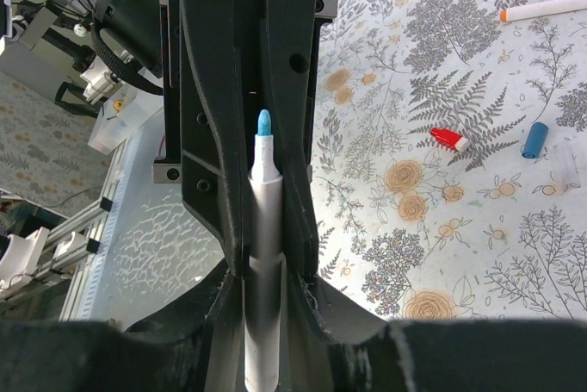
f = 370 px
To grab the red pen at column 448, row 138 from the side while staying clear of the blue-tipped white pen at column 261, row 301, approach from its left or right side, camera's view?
Right.
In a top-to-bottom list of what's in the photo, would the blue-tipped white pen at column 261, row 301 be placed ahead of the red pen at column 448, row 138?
No.
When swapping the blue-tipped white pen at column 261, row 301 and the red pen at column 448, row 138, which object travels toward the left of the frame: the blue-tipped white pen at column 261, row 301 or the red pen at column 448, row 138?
The red pen.
